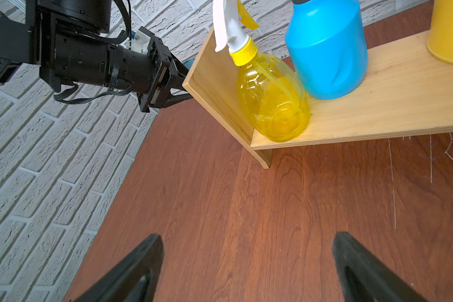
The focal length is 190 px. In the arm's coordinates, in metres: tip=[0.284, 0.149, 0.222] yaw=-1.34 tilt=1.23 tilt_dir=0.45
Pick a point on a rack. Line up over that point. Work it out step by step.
Rack: at (395, 102)
Where the gripper would land: (340, 282)
Gap right in the picture: about 0.130 m
Gap up in the picture: about 0.161 m
Picture right, in the arm's axes = (cos(yaw), sin(yaw)) = (cos(-1.34), sin(-1.34)) = (0.229, -0.973)
Picture up, in the arm's axes = (-sin(yaw), cos(yaw)) = (0.973, 0.229)
Move = gap right * picture right + gap up * picture up = 0.130 * (0.229, -0.973) + 0.161 * (0.973, 0.229) = (0.186, -0.090) m
New position = tip + move = (0.284, 0.149) + (0.186, -0.090) = (0.470, 0.059) m
Distance to move = sqrt(0.186^2 + (-0.090)^2) = 0.207 m
Lined up before the move (within 0.02 m)? 0.207 >= 0.02, so no
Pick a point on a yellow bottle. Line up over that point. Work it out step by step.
Yellow bottle: at (273, 98)
Where the gripper would land: (340, 282)
Gap right in the picture: about 0.000 m
Gap up in the picture: about 0.170 m
Picture right, in the arm's axes = (cos(yaw), sin(yaw)) = (cos(-1.34), sin(-1.34)) = (0.229, -0.973)
Picture up, in the arm's axes = (-sin(yaw), cos(yaw)) = (0.973, 0.229)
Move = gap right * picture right + gap up * picture up = 0.000 * (0.229, -0.973) + 0.170 * (0.973, 0.229) = (0.165, 0.039) m
New position = tip + move = (0.284, 0.149) + (0.165, 0.039) = (0.449, 0.188) m
Distance to move = sqrt(0.165^2 + 0.039^2) = 0.170 m
Lined up before the move (within 0.02 m)? 0.170 >= 0.02, so no
